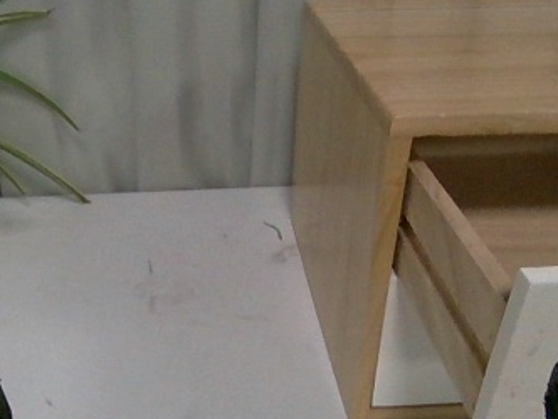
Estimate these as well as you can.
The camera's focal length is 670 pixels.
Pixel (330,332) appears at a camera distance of 47 cm.
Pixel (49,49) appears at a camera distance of 58 cm.
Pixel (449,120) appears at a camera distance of 32 cm.
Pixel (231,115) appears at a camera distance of 64 cm.
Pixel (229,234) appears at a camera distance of 61 cm.
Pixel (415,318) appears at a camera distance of 38 cm.
